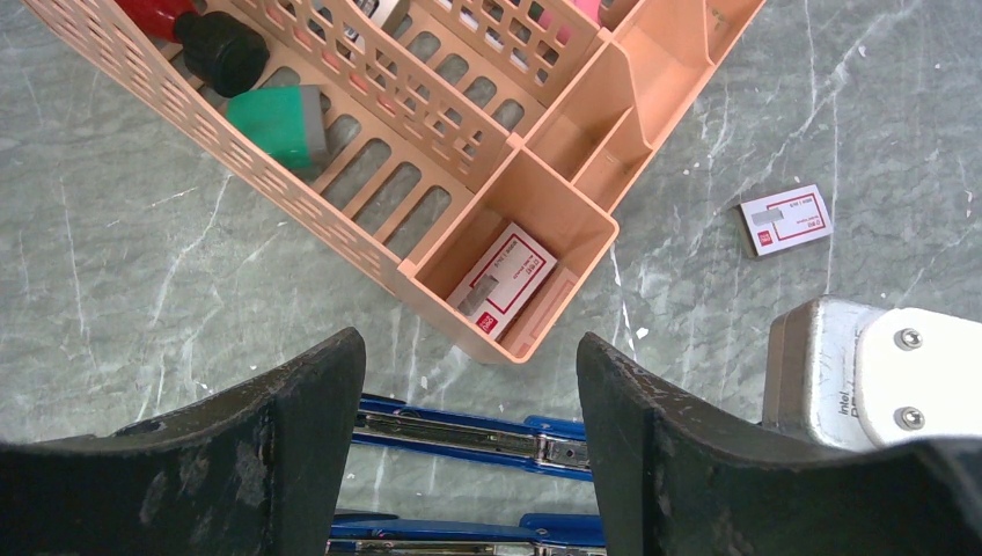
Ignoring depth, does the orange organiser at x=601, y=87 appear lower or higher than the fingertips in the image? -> The orange organiser at x=601, y=87 is higher in the image.
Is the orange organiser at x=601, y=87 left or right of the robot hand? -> To reach the orange organiser at x=601, y=87, the hand has to go right.
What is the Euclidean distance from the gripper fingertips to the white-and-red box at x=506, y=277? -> The white-and-red box at x=506, y=277 is located 15.2 cm from the end effector's fingertips.
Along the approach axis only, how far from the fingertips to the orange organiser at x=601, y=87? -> The forward offset of the orange organiser at x=601, y=87 from the gripper's fingertips along the tool axis is 18.5 cm.
